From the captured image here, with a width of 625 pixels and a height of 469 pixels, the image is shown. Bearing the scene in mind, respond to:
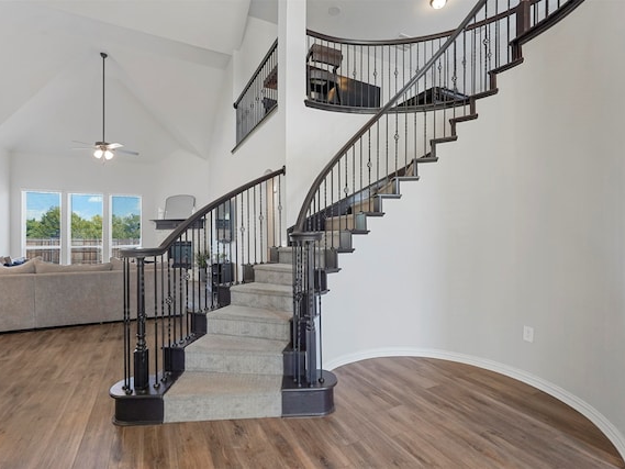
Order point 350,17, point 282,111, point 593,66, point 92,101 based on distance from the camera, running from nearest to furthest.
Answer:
point 593,66 → point 282,111 → point 350,17 → point 92,101

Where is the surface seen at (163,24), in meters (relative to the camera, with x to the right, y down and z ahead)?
(-2.45, -3.44, 5.88)

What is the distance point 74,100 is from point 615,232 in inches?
392

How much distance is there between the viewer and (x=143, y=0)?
5.41 meters

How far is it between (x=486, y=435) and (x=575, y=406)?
0.83 m

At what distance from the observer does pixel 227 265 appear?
12.7 feet

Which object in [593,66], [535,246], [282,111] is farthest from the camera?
[282,111]

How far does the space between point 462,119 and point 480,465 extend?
9.16 feet

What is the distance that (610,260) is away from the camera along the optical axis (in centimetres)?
227

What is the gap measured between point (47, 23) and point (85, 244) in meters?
5.68

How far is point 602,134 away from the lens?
91.1 inches

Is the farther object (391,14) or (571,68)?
(391,14)

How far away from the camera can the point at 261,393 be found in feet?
7.94

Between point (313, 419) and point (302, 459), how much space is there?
0.44 metres

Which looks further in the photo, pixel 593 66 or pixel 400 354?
pixel 400 354

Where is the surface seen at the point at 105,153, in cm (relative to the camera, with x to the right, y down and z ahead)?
(-380, -149, 658)

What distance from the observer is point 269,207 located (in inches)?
224

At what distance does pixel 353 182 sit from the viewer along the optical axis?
14.7 ft

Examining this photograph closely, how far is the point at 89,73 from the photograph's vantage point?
7.64 metres

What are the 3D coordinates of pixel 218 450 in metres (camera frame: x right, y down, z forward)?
(-0.54, 1.23, 2.03)

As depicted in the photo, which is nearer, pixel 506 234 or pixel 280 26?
pixel 506 234

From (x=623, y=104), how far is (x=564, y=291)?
4.24 feet

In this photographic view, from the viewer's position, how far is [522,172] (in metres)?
2.98
